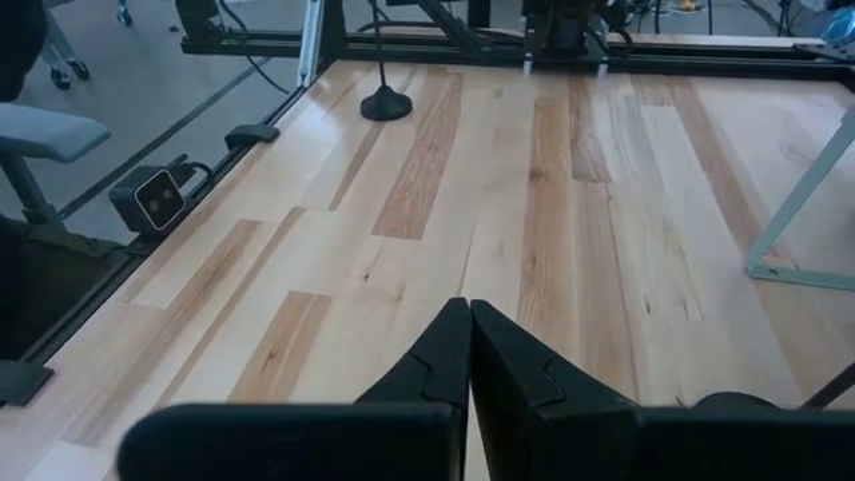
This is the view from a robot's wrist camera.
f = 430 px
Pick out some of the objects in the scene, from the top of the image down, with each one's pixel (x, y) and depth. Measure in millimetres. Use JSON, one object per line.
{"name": "black round antenna base", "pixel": [385, 104], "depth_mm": 536}
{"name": "gray office chair", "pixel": [24, 131], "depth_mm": 614}
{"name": "black camera", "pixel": [148, 199], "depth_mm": 363}

